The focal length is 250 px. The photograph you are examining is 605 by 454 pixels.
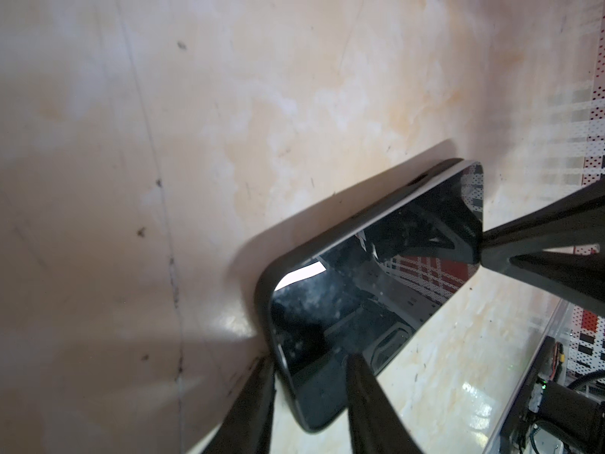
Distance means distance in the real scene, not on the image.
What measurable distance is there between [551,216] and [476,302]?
10.0 cm

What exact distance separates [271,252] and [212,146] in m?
0.038

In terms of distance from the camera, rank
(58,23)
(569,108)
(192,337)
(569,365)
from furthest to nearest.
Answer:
(569,365), (569,108), (192,337), (58,23)

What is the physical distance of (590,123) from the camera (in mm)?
429

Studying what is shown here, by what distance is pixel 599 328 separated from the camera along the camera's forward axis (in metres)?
0.525

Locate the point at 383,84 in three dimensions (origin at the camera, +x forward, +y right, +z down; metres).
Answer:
(0.111, 0.036, -0.059)

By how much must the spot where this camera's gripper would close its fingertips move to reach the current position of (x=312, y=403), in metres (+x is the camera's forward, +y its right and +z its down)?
(0.005, 0.001, 0.014)

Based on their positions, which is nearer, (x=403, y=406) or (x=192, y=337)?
(x=192, y=337)

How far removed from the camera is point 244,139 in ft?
0.262

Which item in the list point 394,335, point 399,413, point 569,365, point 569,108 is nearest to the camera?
point 394,335

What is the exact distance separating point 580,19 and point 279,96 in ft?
1.423

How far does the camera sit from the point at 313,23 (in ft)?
0.286

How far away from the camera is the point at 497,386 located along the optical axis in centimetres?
28.2

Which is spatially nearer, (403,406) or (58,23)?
(58,23)

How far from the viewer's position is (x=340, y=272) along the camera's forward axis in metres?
0.097

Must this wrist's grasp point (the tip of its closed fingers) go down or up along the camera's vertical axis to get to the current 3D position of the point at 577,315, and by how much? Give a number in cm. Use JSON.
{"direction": "down", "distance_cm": 13.4}

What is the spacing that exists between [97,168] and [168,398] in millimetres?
65

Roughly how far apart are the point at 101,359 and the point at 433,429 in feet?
0.757

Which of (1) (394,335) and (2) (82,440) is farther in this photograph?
(1) (394,335)

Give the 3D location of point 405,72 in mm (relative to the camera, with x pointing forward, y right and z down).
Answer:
(118, 49, -68)

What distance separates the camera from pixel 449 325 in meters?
0.188

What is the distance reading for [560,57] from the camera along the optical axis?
0.257 metres

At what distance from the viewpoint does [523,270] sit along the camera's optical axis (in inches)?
5.74

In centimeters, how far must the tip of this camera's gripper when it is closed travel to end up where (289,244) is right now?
4.4

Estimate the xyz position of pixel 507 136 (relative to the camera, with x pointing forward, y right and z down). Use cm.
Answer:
(20.2, 16.8, -6.9)

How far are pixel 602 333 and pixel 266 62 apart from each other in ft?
2.729

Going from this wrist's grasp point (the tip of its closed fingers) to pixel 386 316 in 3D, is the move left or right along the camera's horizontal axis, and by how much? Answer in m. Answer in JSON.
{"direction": "right", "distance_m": 0.036}
